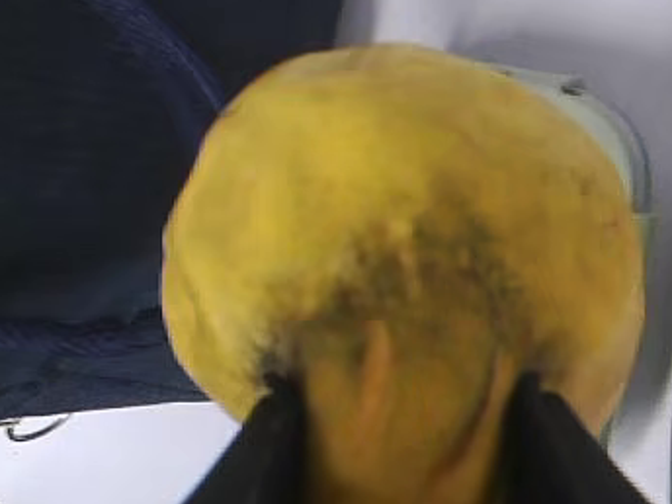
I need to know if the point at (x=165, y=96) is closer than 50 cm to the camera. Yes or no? Yes
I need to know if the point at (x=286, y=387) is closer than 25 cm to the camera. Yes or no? Yes
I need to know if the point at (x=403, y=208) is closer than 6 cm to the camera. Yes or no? No
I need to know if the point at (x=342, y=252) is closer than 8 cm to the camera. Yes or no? No
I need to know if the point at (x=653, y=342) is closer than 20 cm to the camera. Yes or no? No
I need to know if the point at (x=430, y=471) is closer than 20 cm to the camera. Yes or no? Yes
